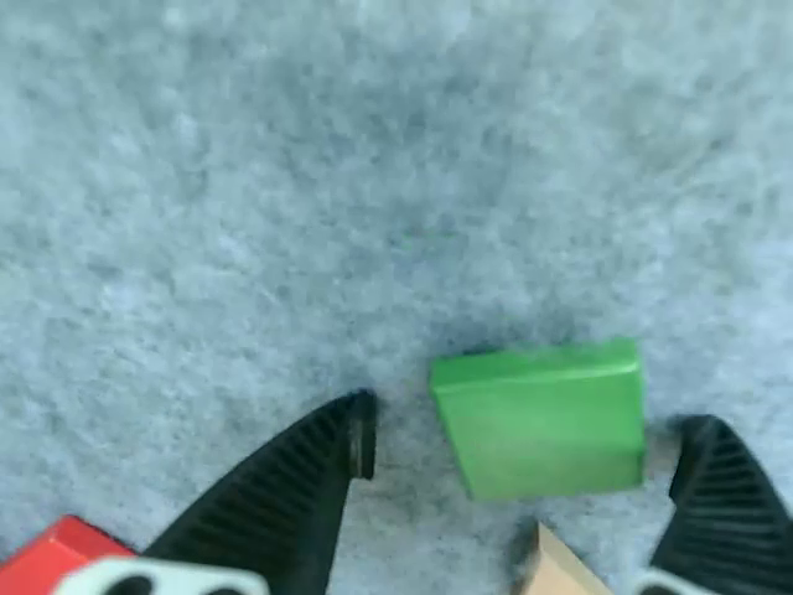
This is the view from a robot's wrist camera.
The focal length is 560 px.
The green square seen at column 543, row 422 width? Reply in plain English.
Maybe 3.4 centimetres.

